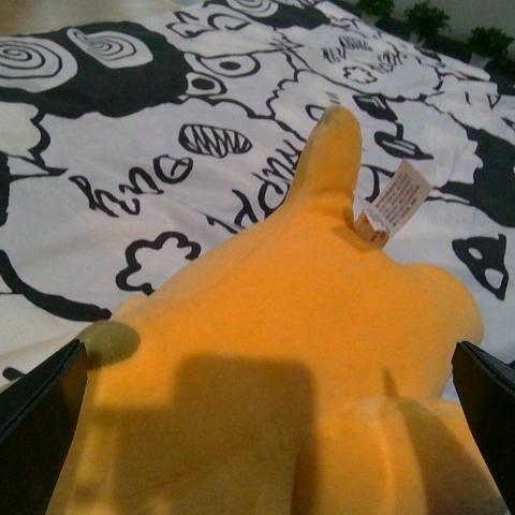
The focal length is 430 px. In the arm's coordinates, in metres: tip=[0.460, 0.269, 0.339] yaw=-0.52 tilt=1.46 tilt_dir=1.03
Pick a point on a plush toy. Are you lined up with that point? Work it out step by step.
Plush toy: at (276, 383)
Spot straight below the gripper: (235, 439)
Error right in the picture ≈ 0.013 m
Error up in the picture ≈ 0.018 m
Picture right, in the arm's axes = (cos(yaw), sin(yaw)) = (cos(-0.52), sin(-0.52)) = (0.868, -0.497)
Picture up, in the arm's axes = (-sin(yaw), cos(yaw)) = (0.497, 0.868)
Move = error right × picture right + error up × picture up = 0.013 × (0.868, -0.497) + 0.018 × (0.497, 0.868) = (0.020, 0.009) m
New position = tip + move = (0.460, 0.269) + (0.020, 0.009) = (0.480, 0.278) m
Distance to move = √(0.020² + 0.009²) = 0.022 m
Lined up (within 0.02 m)? 0.022 ≥ 0.02, so no
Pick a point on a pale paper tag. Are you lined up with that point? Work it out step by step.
Pale paper tag: at (380, 220)
Spot straight below the gripper: (235, 439)
Error right in the picture ≈ 0.064 m
Error up in the picture ≈ 0.102 m
Picture right, in the arm's axes = (cos(yaw), sin(yaw)) = (cos(-0.52), sin(-0.52)) = (0.868, -0.497)
Picture up, in the arm's axes = (-sin(yaw), cos(yaw)) = (0.497, 0.868)
Move = error right × picture right + error up × picture up = 0.064 × (0.868, -0.497) + 0.102 × (0.497, 0.868) = (0.106, 0.057) m
New position = tip + move = (0.460, 0.269) + (0.106, 0.057) = (0.566, 0.326) m
Distance to move = √(0.106² + 0.057²) = 0.120 m
Lined up (within 0.02 m)? 0.120 ≥ 0.02, so no
